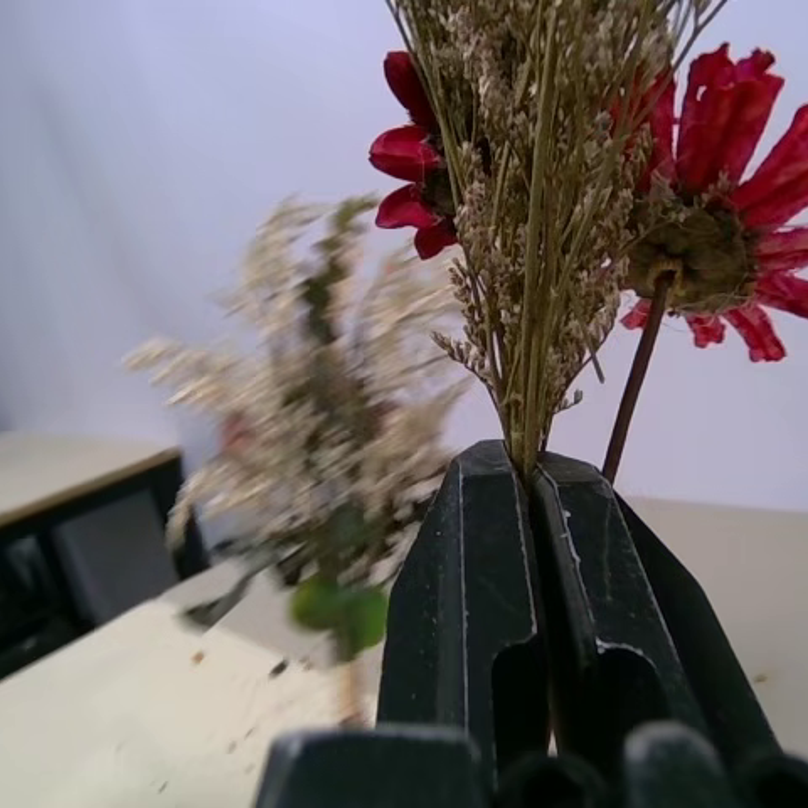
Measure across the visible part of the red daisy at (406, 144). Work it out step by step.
Real size ~ 3.4 cm
Endpoints: (397, 52), (418, 253)
Size in pixels = sqrt((418 - 397)**2 + (253 - 52)**2) = 202 px
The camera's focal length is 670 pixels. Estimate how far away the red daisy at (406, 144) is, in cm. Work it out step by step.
Depth = focal length * real size / size in pixels = 670 * 3.4 / 202 = 11.3 cm
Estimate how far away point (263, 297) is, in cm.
25.1
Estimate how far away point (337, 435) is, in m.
0.249
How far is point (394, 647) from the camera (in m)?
0.063
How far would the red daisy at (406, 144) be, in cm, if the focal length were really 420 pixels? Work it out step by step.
Depth = focal length * real size / size in pixels = 420 * 3.4 / 202 = 7.1 cm
